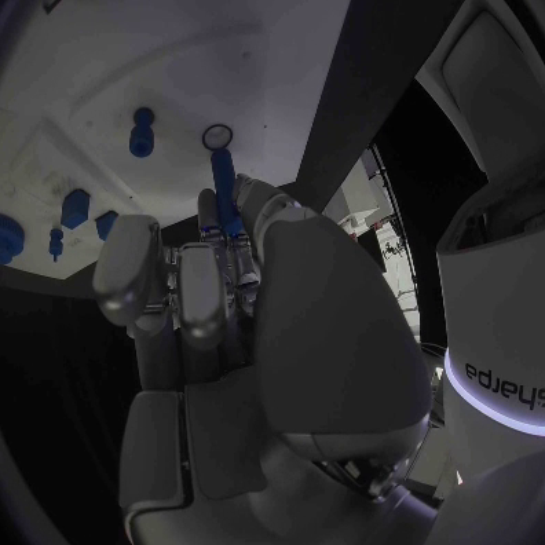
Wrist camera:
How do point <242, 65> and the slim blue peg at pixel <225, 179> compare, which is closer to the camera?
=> point <242, 65>
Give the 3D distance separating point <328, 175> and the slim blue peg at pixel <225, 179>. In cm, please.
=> approximately 18.0cm
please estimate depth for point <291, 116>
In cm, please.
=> approximately 12.5cm
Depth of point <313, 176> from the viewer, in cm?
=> approximately 23.8cm
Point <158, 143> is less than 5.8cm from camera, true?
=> no
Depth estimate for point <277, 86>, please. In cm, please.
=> approximately 9.6cm
